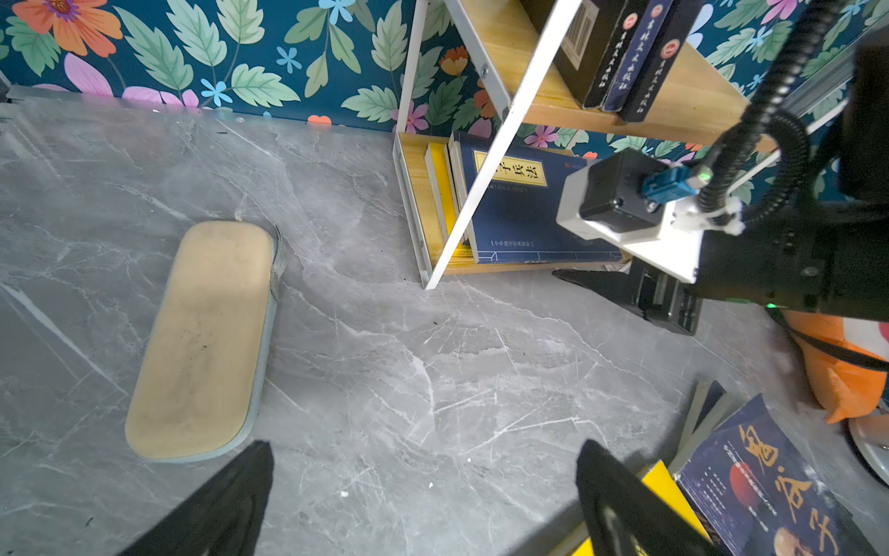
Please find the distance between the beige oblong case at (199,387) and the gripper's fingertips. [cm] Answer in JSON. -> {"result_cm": 19.1}
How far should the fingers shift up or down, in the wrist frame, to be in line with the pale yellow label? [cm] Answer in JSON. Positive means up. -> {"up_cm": 3.6}
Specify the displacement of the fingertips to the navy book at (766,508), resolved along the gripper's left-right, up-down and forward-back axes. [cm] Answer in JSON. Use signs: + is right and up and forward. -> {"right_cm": 34.4, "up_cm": -24.0, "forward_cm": 11.7}
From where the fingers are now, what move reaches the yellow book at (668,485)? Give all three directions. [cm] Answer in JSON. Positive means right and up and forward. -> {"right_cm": 23.6, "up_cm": -20.9, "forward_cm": 12.0}
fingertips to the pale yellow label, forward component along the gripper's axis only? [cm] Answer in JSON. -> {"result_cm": 29.7}
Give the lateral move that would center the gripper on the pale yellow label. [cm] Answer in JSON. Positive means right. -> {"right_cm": 10.5}
